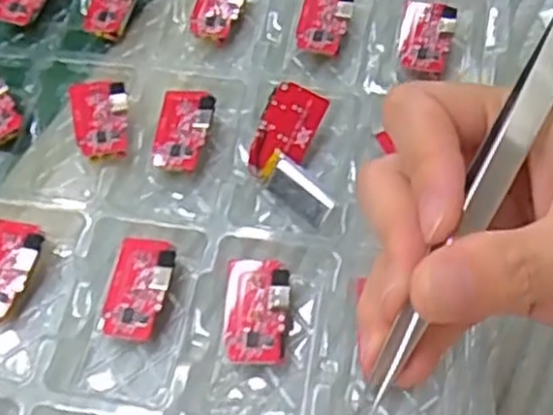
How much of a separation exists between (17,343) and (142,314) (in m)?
0.047

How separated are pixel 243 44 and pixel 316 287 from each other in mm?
116

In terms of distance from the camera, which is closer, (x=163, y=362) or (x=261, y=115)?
(x=163, y=362)

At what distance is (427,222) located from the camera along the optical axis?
17.5 cm

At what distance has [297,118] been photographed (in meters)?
0.287

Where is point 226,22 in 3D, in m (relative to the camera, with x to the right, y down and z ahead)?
(-0.022, -0.079, 0.317)

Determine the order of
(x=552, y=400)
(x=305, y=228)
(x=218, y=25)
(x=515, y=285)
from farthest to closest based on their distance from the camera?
(x=218, y=25) > (x=305, y=228) > (x=552, y=400) > (x=515, y=285)

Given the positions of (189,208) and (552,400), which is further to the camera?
(189,208)

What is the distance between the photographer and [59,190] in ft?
0.945

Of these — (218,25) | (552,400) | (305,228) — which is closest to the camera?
(552,400)

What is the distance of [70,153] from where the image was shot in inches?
11.64

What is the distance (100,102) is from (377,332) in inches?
6.67

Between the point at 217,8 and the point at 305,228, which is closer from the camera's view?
the point at 305,228

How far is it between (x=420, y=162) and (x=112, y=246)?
0.140 metres

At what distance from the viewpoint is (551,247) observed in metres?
0.169

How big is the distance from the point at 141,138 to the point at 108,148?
0.044ft

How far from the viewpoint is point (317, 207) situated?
0.272 meters

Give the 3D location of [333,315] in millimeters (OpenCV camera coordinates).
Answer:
(20, 37, 259)

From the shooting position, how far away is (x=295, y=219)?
0.277 metres

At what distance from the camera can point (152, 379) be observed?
0.845ft

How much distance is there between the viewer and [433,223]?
0.173 meters

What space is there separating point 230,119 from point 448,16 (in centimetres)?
10.1

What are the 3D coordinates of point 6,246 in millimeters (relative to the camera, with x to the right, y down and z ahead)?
(-98, 14, 274)
